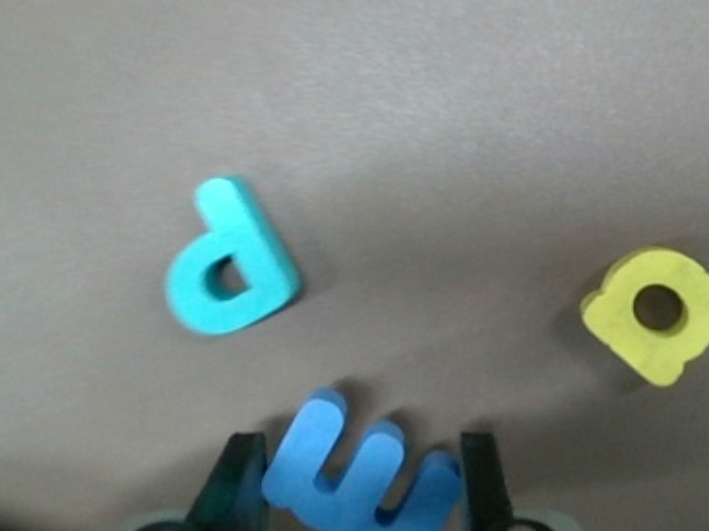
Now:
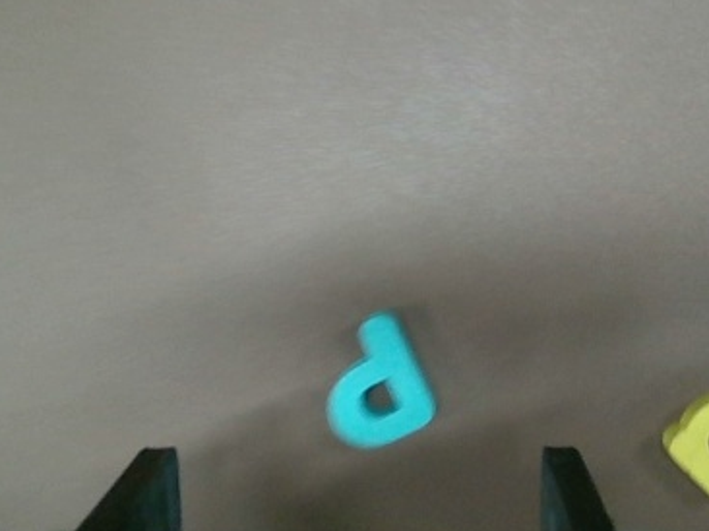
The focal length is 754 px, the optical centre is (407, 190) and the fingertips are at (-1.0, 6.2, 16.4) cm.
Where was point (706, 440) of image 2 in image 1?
[629, 306]
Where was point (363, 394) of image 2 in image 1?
[205, 271]
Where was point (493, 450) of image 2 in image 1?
[370, 335]
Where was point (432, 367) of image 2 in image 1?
[291, 239]
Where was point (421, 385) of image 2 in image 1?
[275, 261]
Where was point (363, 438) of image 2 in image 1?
[206, 324]
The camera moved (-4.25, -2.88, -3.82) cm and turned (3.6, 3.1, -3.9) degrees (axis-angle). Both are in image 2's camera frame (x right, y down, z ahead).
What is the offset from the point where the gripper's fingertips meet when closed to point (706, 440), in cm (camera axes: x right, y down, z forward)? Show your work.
In image 1: (629, 306)
Lens distortion: small
With the camera's turn undone = (629, 306) rotated by (-3.6, -3.1, 3.9) degrees = (578, 367)
Disparity in x = 578 - 706 = -128 px
Pixels from centre = 578 - 407 = 171 px
Depth = (focal length * move right - pixels from centre * move ahead) / disparity = (754 * (-4.25) - 171 * (-3.82)) / (-128) = (-3204.5 - (-653.22)) / (-128) = -2551.28 / (-128) = 19.9 cm
Right of the camera = (x - centre x) * depth / focal length = (706 - 407) * 19.9 / 754 = 7.9 cm
Down from the camera = (y - centre y) * depth / focal length = (440 - 190) * 19.9 / 754 = 6.6 cm
Offset = (right, down, depth) - fingertips = (7.9, 6.6, 19.9) - (-1.0, 6.2, 16.4) = (8.9, 0.4, 3.5) cm
Between the fingers? no
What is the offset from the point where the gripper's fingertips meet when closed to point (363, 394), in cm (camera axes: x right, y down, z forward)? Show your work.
In image 1: (205, 271)
Lens distortion: small
With the camera's turn undone = (205, 271) rotated by (-3.6, -3.1, 3.9) degrees = (152, 305)
Disparity in x = 152 - 363 = -211 px
Pixels from centre = 152 - 407 = -255 px
Depth = (focal length * move right - pixels from centre * move ahead) / disparity = (754 * (-4.25) - (-255) * (-3.82)) / (-211) = (-3204.5 - 974.1) / (-211) = -4178.6 / (-211) = 19.8 cm
Right of the camera = (x - centre x) * depth / focal length = (363 - 407) * 19.8 / 754 = -1.2 cm
Down from the camera = (y - centre y) * depth / focal length = (394 - 190) * 19.8 / 754 = 5.4 cm
Offset = (right, down, depth) - fingertips = (-1.2, 5.4, 19.8) - (-1.0, 6.2, 16.4) = (-0.2, -0.8, 3.4) cm
Between the fingers? no
